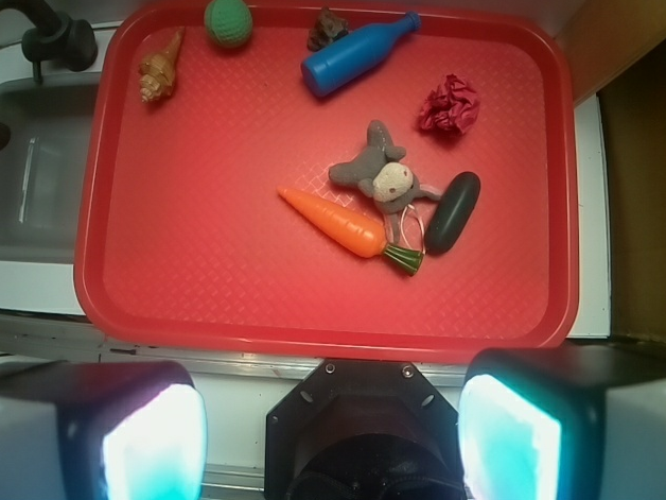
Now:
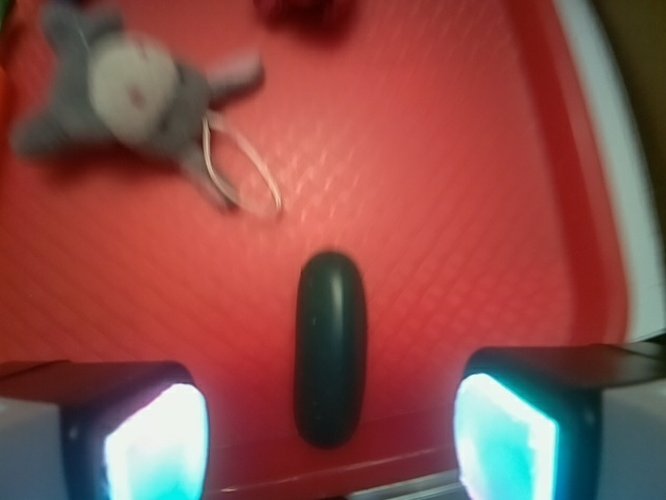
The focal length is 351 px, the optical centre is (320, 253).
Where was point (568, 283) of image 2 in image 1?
[552, 290]
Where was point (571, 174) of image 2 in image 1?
[563, 233]
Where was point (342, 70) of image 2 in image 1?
[453, 161]
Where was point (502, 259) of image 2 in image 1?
[517, 270]
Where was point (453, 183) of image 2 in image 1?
[499, 226]
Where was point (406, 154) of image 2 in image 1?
[478, 208]
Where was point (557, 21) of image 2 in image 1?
[573, 152]
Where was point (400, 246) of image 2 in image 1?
[466, 253]
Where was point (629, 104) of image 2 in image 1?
[613, 200]
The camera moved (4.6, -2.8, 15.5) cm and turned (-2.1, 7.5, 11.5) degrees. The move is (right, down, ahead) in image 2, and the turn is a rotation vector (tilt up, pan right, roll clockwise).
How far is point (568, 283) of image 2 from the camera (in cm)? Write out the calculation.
Same point in image 1: (552, 290)
Lens distortion: too large to triangulate
Depth ≈ 14.9 cm
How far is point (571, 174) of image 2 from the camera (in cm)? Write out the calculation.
Same point in image 1: (563, 233)
Lens distortion: too large to triangulate
Depth ≈ 14.4 cm
